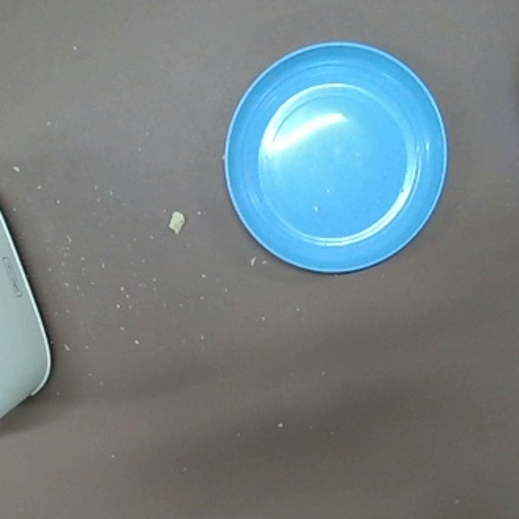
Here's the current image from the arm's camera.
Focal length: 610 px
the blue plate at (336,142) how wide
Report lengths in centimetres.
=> That'd be about 19.8 centimetres.
